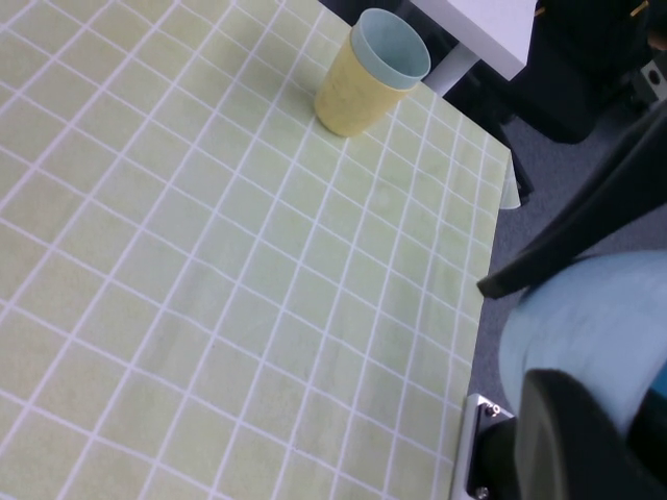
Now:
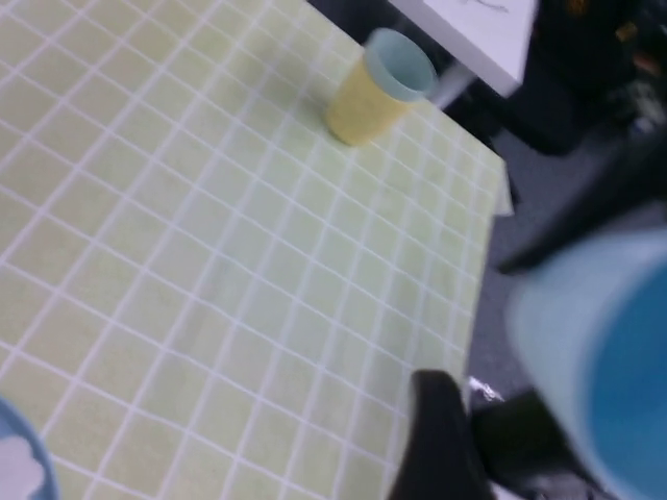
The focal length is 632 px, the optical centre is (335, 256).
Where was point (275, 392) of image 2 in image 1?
[257, 413]
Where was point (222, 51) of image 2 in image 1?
[201, 36]
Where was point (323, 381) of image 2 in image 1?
[311, 399]
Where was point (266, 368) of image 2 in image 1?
[247, 386]
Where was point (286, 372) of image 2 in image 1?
[269, 390]
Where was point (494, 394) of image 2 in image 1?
[501, 406]
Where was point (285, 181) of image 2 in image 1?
[269, 177]
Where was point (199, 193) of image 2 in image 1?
[173, 192]
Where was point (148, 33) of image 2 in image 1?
[118, 18]
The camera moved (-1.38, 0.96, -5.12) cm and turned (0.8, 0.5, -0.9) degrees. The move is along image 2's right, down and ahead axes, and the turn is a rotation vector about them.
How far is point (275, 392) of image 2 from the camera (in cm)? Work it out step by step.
In image 1: (257, 413)
Lens distortion: small
Corrected for the turn = (257, 413) rotated by (-0.8, -0.5, 0.9) degrees = (249, 421)
Disparity in y = 421 − 392 = 29 px
Pixels from centre = 421 − 256 = 165 px
Depth = (focal length × move down − pixels from centre × move ahead) / disparity = (632 × 0.96 − 165 × (-5.12)) / 29 = (606.72 − (-844.8)) / 29 = 1451.52 / 29 = 50.1 cm
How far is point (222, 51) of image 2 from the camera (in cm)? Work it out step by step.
In image 1: (201, 36)
Lens distortion: small
Corrected for the turn = (201, 36) rotated by (-0.8, -0.5, 0.9) degrees = (199, 43)
Disparity in x = 199 − 222 = -23 px
Pixels from centre = 199 − 335 = -136 px
Depth = (focal length × move right − pixels from centre × move ahead) / disparity = (632 × (-1.38) − (-136) × (-5.12)) / (-23) = (-872.16 − 696.32) / (-23) = -1568.48 / (-23) = 68.2 cm
